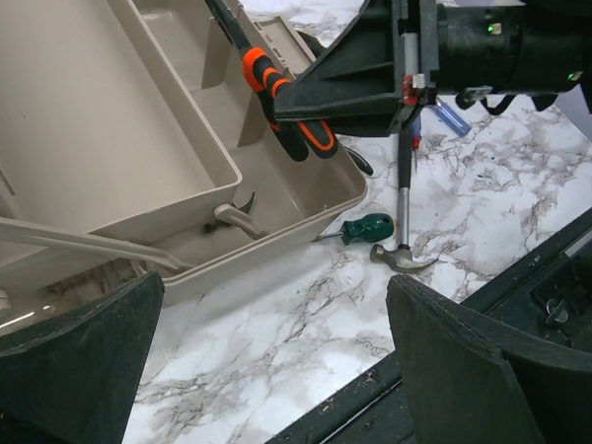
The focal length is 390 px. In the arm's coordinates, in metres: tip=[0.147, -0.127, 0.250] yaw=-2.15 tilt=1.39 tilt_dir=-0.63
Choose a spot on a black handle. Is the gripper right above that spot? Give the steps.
Black handle: at (403, 151)
Spot straight below the gripper: (220, 379)
Gap right in the image ≈ 0.222 m
Gap up in the image ≈ 0.304 m
Image right, in the arm's axes = (cos(yaw), sin(yaw)) = (cos(-2.15), sin(-2.15)) = (-0.547, -0.837)
Image up, in the arm's axes = (-sin(yaw), cos(yaw)) = (0.837, -0.547)
Move = gap right · image right + gap up · image up = 0.222 · (-0.547, -0.837) + 0.304 · (0.837, -0.547) = (0.133, -0.352) m
Goal = tip + move = (0.147, -0.127) + (0.133, -0.352) = (0.280, -0.479) m
Distance to move = √(0.133² + (-0.352)²) = 0.376 m
Lined up (within 0.02 m)? 0.376 ≥ 0.02, so no
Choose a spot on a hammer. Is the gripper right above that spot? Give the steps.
Hammer: at (399, 259)
Spot straight below the gripper: (220, 379)
Gap right in the image ≈ 0.191 m
Gap up in the image ≈ 0.136 m
Image right, in the arm's axes = (cos(yaw), sin(yaw)) = (cos(-2.15), sin(-2.15)) = (-0.547, -0.837)
Image up, in the arm's axes = (-sin(yaw), cos(yaw)) = (0.837, -0.547)
Move = gap right · image right + gap up · image up = 0.191 · (-0.547, -0.837) + 0.136 · (0.837, -0.547) = (0.009, -0.234) m
Goal = tip + move = (0.147, -0.127) + (0.009, -0.234) = (0.156, -0.361) m
Distance to move = √(0.009² + (-0.234)²) = 0.234 m
Lined up (within 0.02 m)? 0.234 ≥ 0.02, so no
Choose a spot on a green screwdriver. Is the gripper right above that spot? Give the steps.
Green screwdriver: at (374, 228)
Spot straight below the gripper: (220, 379)
Gap right in the image ≈ 0.156 m
Gap up in the image ≈ 0.164 m
Image right, in the arm's axes = (cos(yaw), sin(yaw)) = (cos(-2.15), sin(-2.15)) = (-0.547, -0.837)
Image up, in the arm's axes = (-sin(yaw), cos(yaw)) = (0.837, -0.547)
Move = gap right · image right + gap up · image up = 0.156 · (-0.547, -0.837) + 0.164 · (0.837, -0.547) = (0.052, -0.220) m
Goal = tip + move = (0.147, -0.127) + (0.052, -0.220) = (0.199, -0.347) m
Distance to move = √(0.052² + (-0.220)²) = 0.226 m
Lined up (within 0.02 m)? 0.226 ≥ 0.02, so no
